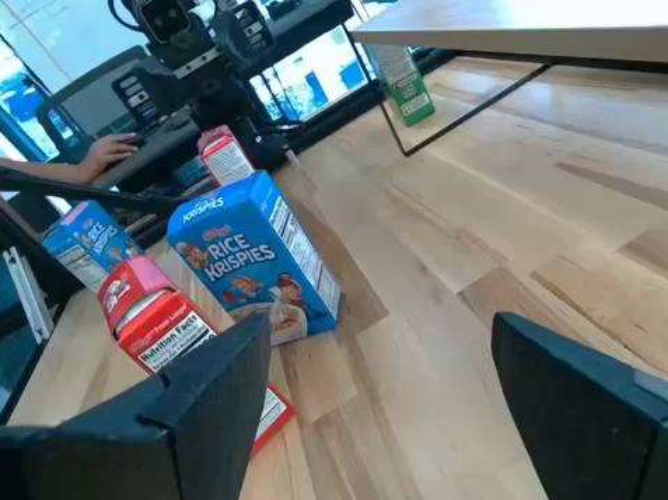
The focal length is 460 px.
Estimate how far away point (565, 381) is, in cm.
7.6
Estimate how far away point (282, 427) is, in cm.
29.3
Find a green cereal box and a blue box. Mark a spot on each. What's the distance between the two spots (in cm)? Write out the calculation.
Green cereal box: at (395, 67), depth: about 55.5 cm
Blue box: at (237, 235), depth: about 30.4 cm
Difference across the image: about 25.4 cm
Depth difference = 55.5 - 30.4 = 25.1 cm
Straight-line distance = sqrt(difference across the image^2 + depth difference^2) = sqrt(25.4^2 + 25.1^2) = 35.7 cm
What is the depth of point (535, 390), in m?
0.09
